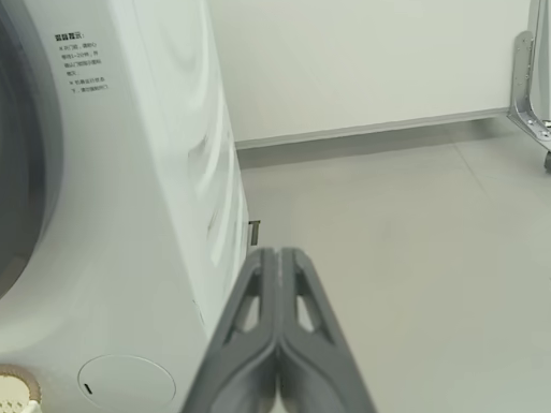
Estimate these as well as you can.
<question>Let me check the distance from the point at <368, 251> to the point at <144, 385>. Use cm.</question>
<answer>approx 47 centimeters</answer>
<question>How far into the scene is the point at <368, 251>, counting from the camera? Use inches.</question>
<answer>It's about 36 inches away.</answer>
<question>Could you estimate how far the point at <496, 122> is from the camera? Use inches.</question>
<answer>That's 51 inches.</answer>
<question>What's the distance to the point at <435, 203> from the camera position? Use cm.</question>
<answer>About 103 centimeters from the camera.</answer>
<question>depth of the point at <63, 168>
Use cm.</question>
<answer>The point at <63, 168> sits about 45 centimeters away.</answer>
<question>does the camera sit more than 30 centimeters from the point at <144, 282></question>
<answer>Yes</answer>
